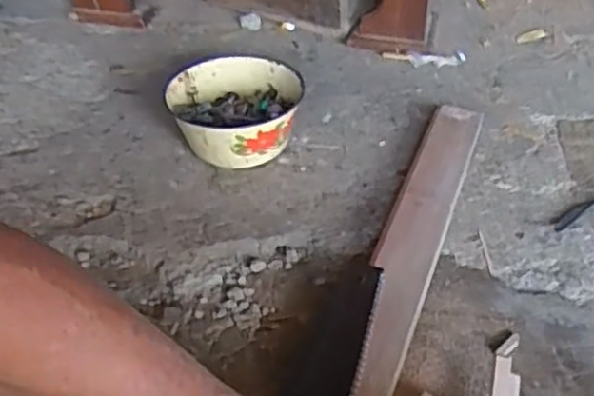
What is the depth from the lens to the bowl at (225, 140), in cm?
94.9
